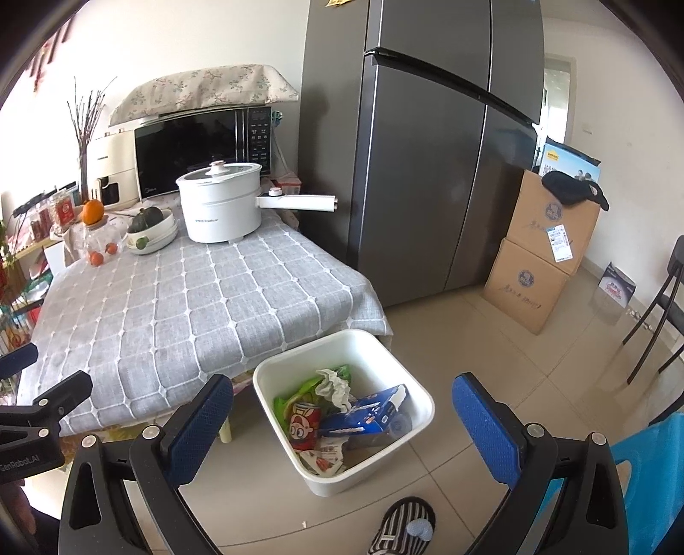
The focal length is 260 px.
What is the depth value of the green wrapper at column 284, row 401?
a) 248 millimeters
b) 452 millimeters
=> b)
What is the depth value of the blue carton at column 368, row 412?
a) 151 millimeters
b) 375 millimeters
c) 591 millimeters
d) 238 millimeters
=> b)
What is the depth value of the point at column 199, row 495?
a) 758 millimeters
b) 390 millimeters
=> b)
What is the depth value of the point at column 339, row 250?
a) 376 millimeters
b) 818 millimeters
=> b)
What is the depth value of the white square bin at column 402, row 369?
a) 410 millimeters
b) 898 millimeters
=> a)
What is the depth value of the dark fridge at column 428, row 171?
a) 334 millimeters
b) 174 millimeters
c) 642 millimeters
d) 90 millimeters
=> c)
